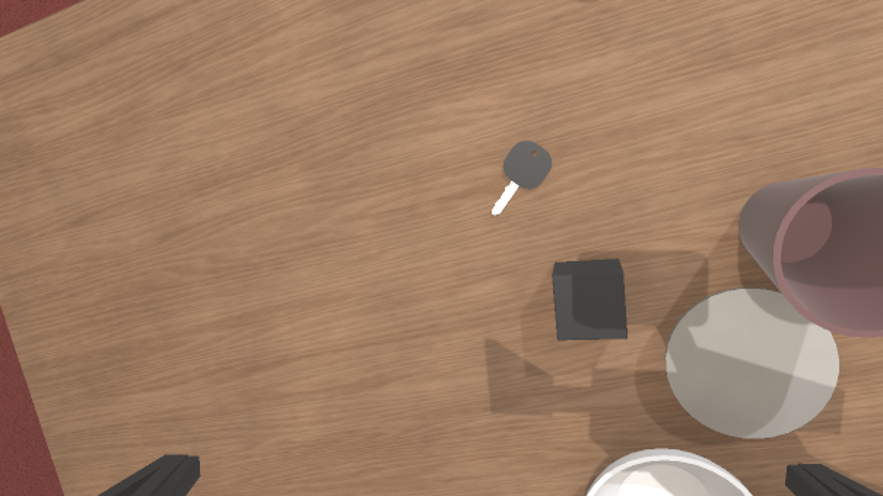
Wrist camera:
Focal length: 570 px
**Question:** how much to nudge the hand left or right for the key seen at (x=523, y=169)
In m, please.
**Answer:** Best guess: 0.042 m to the right.

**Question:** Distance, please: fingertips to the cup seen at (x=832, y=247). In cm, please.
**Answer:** About 29.7 cm from the cup seen at (x=832, y=247).

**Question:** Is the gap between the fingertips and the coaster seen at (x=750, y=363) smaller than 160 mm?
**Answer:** No.

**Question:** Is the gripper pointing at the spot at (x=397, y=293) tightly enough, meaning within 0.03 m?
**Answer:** No.

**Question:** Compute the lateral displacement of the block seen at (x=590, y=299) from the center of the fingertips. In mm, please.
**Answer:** My estimate is 76 mm to the right.

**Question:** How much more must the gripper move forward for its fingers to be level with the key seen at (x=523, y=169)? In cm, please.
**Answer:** Around 26.2 cm forward.

